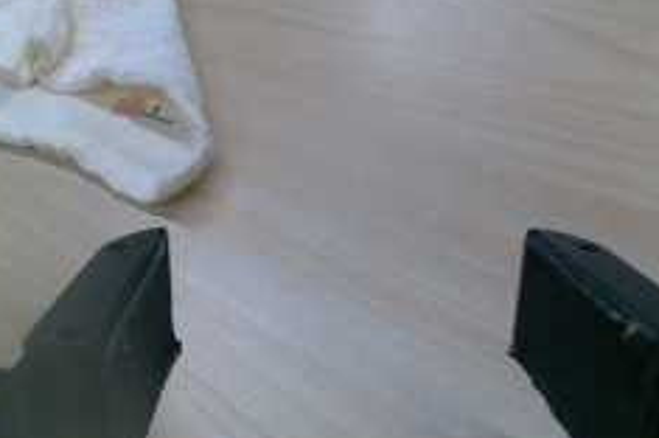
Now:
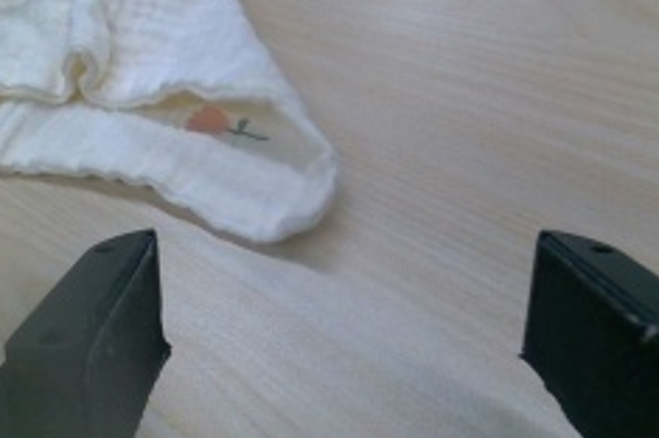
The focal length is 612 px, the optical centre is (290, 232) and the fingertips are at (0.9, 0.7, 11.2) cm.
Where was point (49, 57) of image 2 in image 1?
[18, 45]
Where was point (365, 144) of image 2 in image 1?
[338, 172]
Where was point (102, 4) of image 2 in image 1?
[67, 7]
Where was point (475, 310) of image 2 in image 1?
[440, 323]
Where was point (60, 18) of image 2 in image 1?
[31, 14]
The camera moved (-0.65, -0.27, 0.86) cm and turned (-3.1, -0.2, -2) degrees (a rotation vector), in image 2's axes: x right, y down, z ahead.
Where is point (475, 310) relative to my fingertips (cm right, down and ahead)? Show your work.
Same point in image 1: (440, 323)
Lens distortion: small
Without the rotation = (440, 323) rotated by (3.1, 0.2, 2) degrees = (439, 295)
Shift in x = 439 - 475 = -36 px
Pixels from centre = 439 - 290 = 149 px
Depth = (focal length * move right - pixels from centre * move ahead) / shift = (612 * (-0.65) - 149 * 0.86) / (-36) = (-397.8 - 128.14) / (-36) = -525.94 / (-36) = 14.6 cm
Right of the camera = (x - centre x) * depth / focal length = (475 - 290) * 14.6 / 612 = 4.4 cm
Down from the camera = (y - centre y) * depth / focal length = (310 - 232) * 14.6 / 612 = 1.9 cm
From the fingertips = (right, down, depth) - fingertips = (4.4, 1.9, 14.6) - (0.9, 0.7, 11.2) = (3.5, 1.2, 3.4) cm
Between the fingers? no
